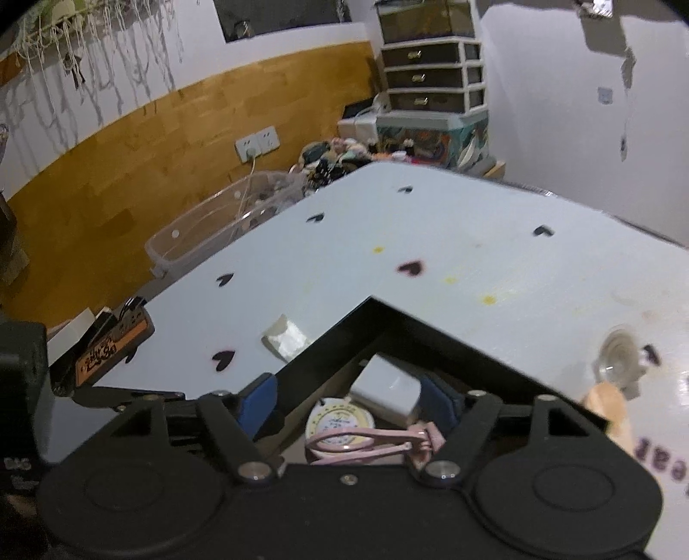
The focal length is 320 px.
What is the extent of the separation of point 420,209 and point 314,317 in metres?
0.253

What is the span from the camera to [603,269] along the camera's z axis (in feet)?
0.987

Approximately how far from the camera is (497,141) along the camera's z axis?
1.073m

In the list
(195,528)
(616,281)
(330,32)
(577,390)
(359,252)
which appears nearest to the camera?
(195,528)

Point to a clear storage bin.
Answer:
(206, 228)

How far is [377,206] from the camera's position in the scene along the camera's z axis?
0.511 metres

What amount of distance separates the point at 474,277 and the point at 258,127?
1.026m

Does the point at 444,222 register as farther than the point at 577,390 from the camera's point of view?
Yes

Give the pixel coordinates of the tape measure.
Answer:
(338, 424)

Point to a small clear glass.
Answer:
(620,353)

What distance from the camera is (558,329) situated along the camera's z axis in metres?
0.263

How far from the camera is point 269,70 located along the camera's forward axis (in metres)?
0.937

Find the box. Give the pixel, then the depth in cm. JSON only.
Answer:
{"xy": [422, 328], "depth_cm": 22.0}

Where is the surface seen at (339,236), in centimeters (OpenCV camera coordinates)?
(-1.7, -9.2, 46.5)

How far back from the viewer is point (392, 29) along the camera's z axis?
2.848 ft

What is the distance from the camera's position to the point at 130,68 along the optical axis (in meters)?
0.621

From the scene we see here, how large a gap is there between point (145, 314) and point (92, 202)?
0.674 metres

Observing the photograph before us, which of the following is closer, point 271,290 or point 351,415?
point 351,415

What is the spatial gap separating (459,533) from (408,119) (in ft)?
3.906

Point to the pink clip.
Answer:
[366,440]

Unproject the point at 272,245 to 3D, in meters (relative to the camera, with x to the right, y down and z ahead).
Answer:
(-0.125, -0.084, 0.490)

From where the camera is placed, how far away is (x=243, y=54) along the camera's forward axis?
84.6cm
